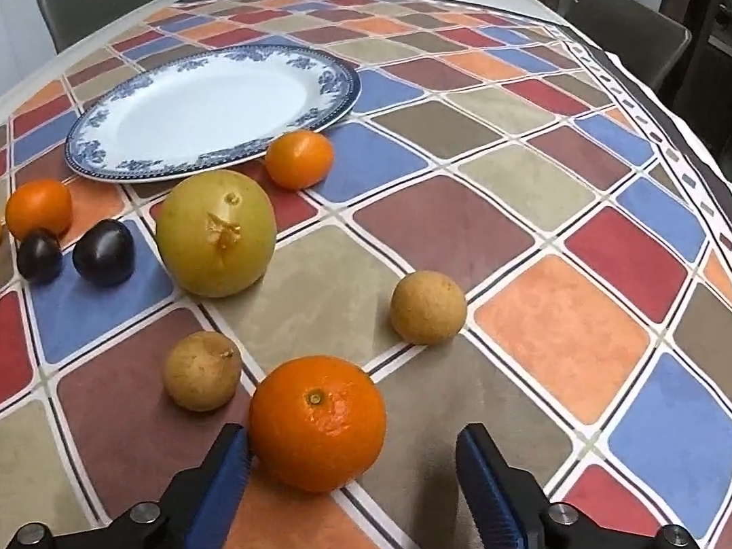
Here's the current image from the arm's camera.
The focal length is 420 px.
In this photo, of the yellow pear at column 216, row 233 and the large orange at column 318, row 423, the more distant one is the yellow pear.
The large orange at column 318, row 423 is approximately 3.9 cm in width.
